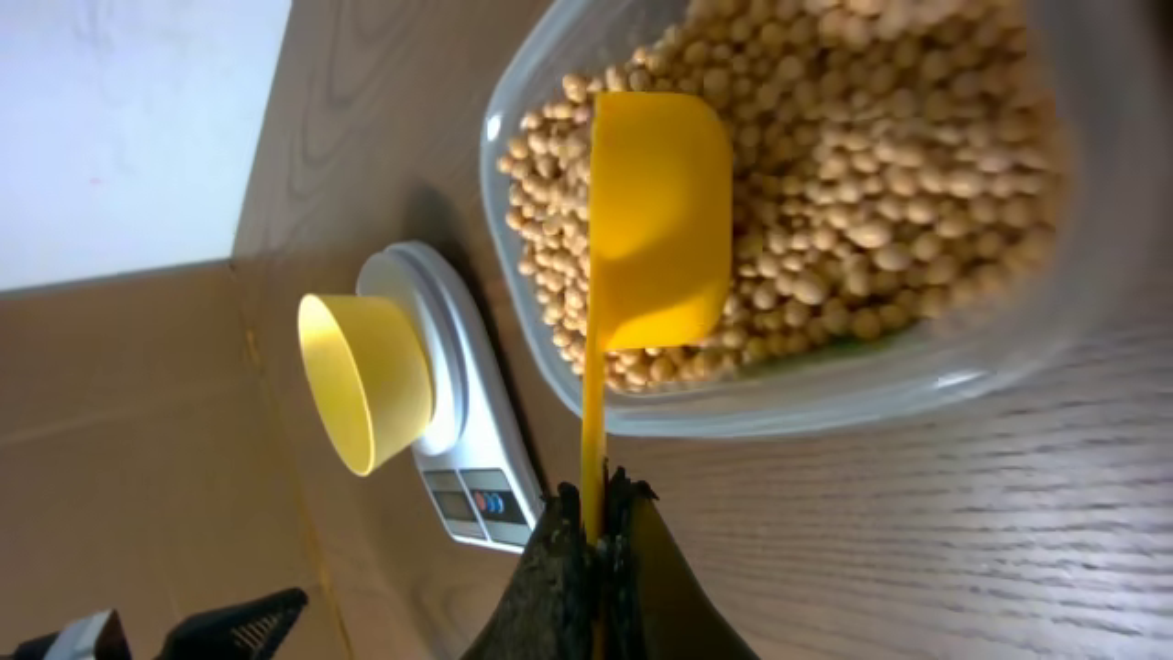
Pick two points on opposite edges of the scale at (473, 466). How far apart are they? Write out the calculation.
Real span ≈ 21.6 cm
Edge pixels: (397, 244), (504, 550)
Apparent span = √((504 - 397)² + (550 - 244)²) = 324 px
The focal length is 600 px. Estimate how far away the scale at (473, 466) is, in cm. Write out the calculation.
Depth = focal length × real span / apparent span = 600 × 21.6 / 324 = 40.0 cm
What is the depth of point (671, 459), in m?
0.272
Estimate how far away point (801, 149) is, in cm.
14.2
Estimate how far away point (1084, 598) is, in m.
0.158
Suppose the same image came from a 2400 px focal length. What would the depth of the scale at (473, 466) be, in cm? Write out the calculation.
Depth = focal length × real span / apparent span = 2400 × 21.6 / 324 = 160.0 cm
